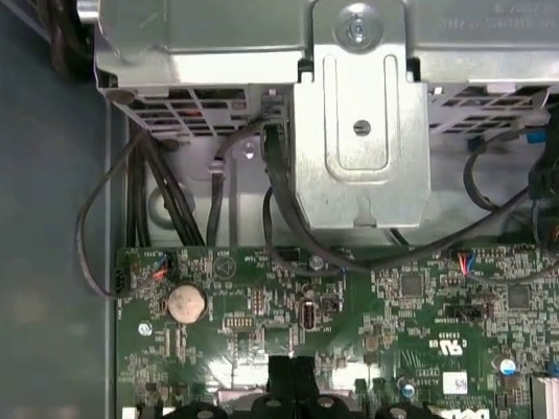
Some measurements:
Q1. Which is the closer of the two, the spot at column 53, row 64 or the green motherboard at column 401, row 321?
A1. Should be the spot at column 53, row 64.

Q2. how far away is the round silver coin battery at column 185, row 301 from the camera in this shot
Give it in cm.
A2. Maybe 21.9 cm.

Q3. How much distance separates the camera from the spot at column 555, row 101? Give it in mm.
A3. I'd say 180 mm.

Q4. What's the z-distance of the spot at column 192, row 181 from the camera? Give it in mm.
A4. Its depth is about 246 mm.

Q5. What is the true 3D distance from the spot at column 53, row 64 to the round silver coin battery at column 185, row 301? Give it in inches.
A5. Around 5.1 in.

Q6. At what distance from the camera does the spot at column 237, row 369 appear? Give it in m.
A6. Looks like 0.224 m.

